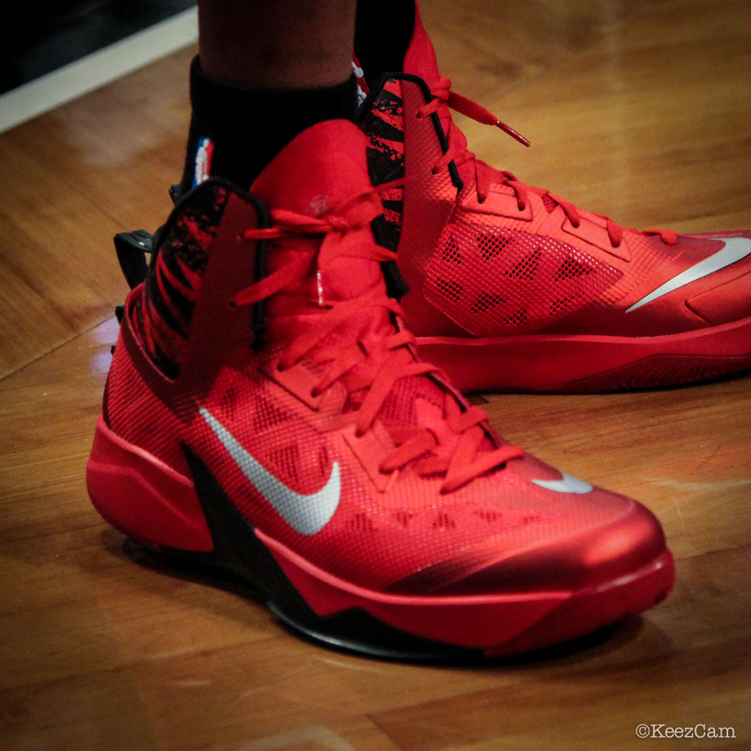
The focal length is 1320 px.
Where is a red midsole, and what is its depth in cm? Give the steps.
Position in the image: (438, 619)
Edges: (91, 493), (645, 606)
Span in pixels = √((645 − 91)² + (606 − 493)²) = 565 px
Actual span ≈ 28.2 cm
Distance from the camera = focal length × actual span / span in pixels = 1320 × 28.2 / 565 = 65.9 cm
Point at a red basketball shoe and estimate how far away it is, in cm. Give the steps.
Position in the image: (340, 436)
Edges: (150, 265), (565, 639)
Span in pixels = √((565 − 150)² + (639 − 265)²) = 559 px
Actual span ≈ 28.7 cm
Distance from the camera = focal length × actual span / span in pixels = 1320 × 28.7 / 559 = 67.8 cm
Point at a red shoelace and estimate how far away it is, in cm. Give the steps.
Position in the image: (357, 353)
Edges: (275, 211), (465, 483)
Span in pixels = √((465 − 275)² + (483 − 211)²) = 332 px
Actual span ≈ 17.1 cm
Distance from the camera = focal length × actual span / span in pixels = 1320 × 17.1 / 332 = 68.0 cm
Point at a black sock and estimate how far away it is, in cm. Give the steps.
Position in the image: (252, 124)
Edges: (189, 144), (355, 91)
Span in pixels = √((355 − 189)² + (144 − 91)²) = 174 px
Actual span ≈ 8.9 cm
Distance from the camera = focal length × actual span / span in pixels = 1320 × 8.9 / 174 = 67.5 cm
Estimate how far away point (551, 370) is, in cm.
87.6
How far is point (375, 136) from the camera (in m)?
0.821
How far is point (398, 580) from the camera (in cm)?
65.3
